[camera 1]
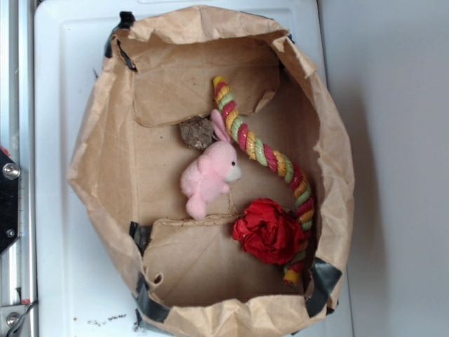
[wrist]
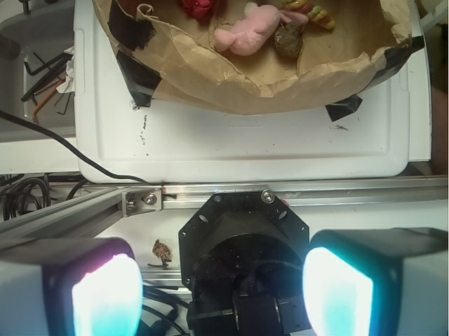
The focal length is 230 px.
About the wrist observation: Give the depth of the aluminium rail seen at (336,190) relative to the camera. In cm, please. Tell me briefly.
About 28.5 centimeters from the camera.
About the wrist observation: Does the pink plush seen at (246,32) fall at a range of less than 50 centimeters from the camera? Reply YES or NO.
YES
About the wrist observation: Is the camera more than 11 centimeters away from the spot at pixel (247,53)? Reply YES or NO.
YES
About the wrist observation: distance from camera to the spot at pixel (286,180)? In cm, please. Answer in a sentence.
The depth is 28.8 centimeters.
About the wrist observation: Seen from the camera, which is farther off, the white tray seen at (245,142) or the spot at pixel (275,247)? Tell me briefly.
The white tray seen at (245,142), I'd say.
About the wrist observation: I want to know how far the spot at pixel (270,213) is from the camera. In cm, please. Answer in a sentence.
That's 27.4 centimeters.
